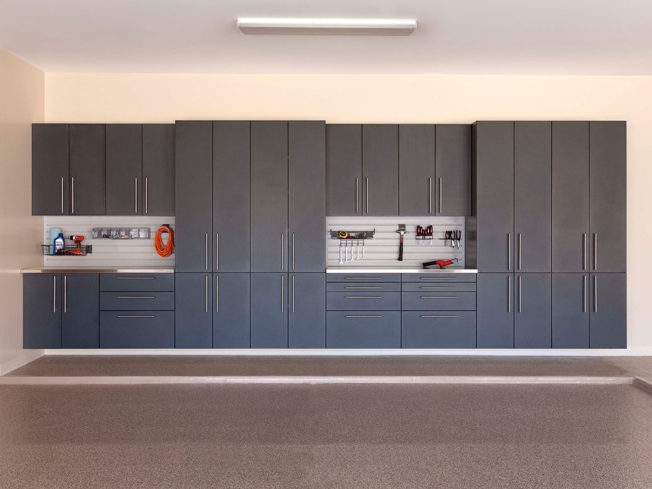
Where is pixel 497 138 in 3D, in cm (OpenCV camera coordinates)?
(188, -115, 575)

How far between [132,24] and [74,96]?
193 centimetres

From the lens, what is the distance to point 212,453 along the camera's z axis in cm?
344

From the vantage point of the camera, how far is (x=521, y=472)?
3.18m

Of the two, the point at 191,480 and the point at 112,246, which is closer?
the point at 191,480

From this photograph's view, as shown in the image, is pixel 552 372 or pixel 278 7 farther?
pixel 552 372

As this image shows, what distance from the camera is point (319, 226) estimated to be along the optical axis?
5691 millimetres

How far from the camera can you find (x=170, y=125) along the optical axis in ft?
19.0

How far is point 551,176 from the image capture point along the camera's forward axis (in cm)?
575

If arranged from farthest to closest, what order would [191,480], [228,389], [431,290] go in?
[431,290] > [228,389] > [191,480]

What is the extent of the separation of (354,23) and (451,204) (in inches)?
89.5

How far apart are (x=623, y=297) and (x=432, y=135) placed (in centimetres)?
275

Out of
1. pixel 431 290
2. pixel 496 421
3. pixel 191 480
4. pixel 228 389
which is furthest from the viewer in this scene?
pixel 431 290

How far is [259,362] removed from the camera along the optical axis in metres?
5.61

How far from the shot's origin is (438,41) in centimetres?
509

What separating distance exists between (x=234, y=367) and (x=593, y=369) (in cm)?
372

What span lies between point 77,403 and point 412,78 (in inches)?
192

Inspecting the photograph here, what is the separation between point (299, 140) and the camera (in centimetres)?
570

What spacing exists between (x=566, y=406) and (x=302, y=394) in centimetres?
224

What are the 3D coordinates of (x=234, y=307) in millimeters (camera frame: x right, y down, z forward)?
(-998, 691, 5684)

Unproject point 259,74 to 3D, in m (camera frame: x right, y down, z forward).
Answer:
(-0.78, -1.99, 6.12)

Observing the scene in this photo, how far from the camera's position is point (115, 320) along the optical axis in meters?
5.67

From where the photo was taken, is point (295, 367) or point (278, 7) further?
point (295, 367)
